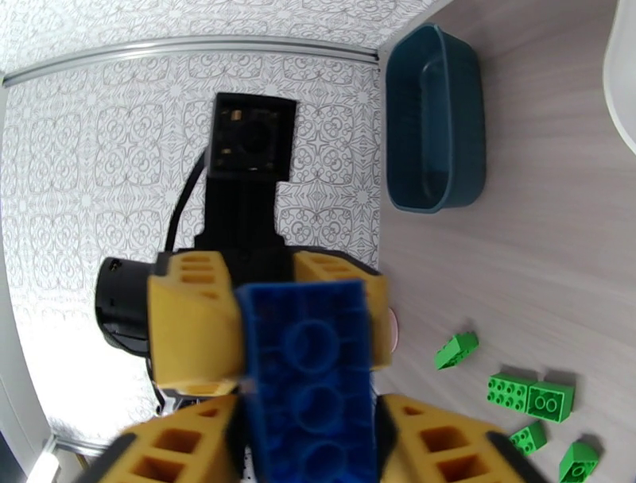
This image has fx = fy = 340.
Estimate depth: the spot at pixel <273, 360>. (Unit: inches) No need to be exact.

Roughly 3in.

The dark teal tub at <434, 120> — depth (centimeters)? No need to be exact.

Roughly 44cm.

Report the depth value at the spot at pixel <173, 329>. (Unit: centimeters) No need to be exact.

Roughly 8cm.

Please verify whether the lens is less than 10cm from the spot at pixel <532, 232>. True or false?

False.

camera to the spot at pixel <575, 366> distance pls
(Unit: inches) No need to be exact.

Roughly 8in.

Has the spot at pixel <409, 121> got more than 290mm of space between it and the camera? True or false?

True.

